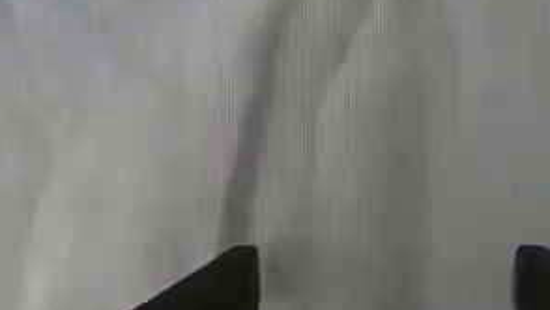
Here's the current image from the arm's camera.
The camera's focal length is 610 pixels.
Can you tell if pixel column 416, row 79 is more than 2.1 inches away from the camera? True or false?
true
Distance of pixel column 150, row 200 from the lens? (Unit: inches)
4.7 inches
How far is pixel column 57, row 73 from me, looking through this camera? (Unit: inches)
4.8 inches
How far is pixel column 244, row 129 from me, looking through this camera? (Unit: inches)
4.7 inches
Q: distance between pixel column 416, row 79 and pixel column 70, row 60? (Unit: inches)
2.7 inches
Does pixel column 257, row 262 fall at a range of less than 6 inches from the camera? True or false?
true
If I'm looking through this camera, how far away is pixel column 70, row 60? (Unit: inches)
4.8 inches
